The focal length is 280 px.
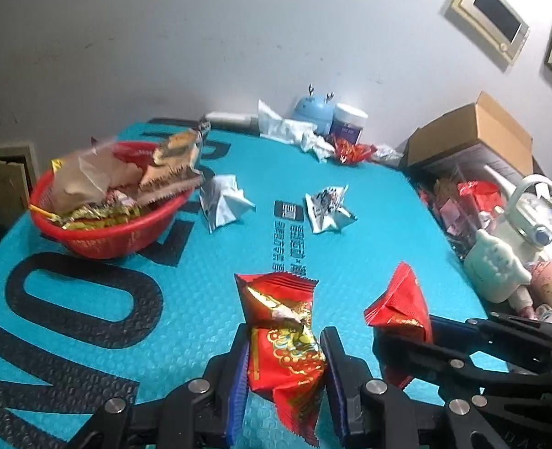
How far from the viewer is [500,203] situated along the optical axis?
0.411 m

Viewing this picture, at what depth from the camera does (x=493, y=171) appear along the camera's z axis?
414 mm

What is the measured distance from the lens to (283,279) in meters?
0.115

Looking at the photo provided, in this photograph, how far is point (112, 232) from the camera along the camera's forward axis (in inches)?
7.42

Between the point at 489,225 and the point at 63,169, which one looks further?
the point at 489,225

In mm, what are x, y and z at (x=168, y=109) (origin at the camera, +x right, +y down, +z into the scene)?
(-250, -275, 589)

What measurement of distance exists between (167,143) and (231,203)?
9.6 cm

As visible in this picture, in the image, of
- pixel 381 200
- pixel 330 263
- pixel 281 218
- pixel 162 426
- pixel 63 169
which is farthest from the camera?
pixel 381 200

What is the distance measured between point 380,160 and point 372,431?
604 mm

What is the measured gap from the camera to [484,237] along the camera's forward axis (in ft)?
0.960

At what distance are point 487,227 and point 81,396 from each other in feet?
1.565

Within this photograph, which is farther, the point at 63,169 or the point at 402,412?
the point at 63,169

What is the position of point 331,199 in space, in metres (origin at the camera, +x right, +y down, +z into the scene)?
(0.069, -0.032, 0.347)

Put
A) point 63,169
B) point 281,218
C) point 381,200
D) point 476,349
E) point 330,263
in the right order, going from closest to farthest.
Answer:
point 476,349
point 63,169
point 330,263
point 281,218
point 381,200

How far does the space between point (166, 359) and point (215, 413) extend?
13.4cm

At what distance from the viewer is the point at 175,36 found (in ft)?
1.596

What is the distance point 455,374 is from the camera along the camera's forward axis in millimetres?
88

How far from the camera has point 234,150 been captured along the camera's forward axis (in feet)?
1.545

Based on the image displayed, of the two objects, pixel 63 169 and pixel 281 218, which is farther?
pixel 281 218

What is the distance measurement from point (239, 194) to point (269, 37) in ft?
1.369

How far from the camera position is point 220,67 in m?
0.538

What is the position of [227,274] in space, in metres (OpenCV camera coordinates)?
(-0.045, 0.046, 0.254)
